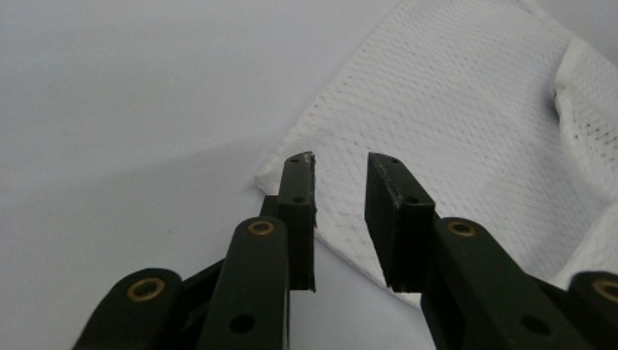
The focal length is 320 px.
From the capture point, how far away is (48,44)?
0.129 metres

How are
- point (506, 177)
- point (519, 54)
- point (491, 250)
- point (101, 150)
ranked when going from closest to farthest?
point (491, 250) < point (101, 150) < point (506, 177) < point (519, 54)

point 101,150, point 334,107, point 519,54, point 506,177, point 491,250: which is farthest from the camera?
point 519,54

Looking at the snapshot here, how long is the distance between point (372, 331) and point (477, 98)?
159mm

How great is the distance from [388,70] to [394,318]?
0.133 meters

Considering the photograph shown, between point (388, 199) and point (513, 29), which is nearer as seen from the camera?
point (388, 199)

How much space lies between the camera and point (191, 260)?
0.387 feet

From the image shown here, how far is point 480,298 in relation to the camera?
5.3 centimetres

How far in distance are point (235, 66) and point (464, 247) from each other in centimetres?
13.0

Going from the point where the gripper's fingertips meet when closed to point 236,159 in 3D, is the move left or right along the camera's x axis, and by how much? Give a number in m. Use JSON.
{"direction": "left", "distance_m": 0.041}

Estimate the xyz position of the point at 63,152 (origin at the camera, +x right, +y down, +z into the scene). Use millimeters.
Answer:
(-92, -9, 117)

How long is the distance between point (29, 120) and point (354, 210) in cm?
13.4

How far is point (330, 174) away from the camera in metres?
0.149

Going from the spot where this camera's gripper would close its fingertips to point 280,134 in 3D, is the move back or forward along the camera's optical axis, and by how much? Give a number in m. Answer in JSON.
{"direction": "forward", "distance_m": 0.037}

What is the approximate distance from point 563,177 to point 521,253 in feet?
0.244

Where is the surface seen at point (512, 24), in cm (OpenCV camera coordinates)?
(16.2, -12.1, 25.0)

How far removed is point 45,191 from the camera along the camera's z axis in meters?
0.111

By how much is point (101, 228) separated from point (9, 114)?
0.180ft

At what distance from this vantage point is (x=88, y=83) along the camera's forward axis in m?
0.128

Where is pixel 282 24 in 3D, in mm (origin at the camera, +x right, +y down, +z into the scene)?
(-15, -83, 173)

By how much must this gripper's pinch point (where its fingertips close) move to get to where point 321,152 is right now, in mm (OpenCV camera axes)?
(-4, -13, 40)

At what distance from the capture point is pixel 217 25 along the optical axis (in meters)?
0.159

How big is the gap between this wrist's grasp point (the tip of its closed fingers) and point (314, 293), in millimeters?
49

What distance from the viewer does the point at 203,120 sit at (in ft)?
0.455

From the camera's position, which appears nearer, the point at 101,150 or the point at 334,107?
the point at 101,150

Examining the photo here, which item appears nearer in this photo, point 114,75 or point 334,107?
point 114,75

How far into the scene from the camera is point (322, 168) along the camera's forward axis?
149mm
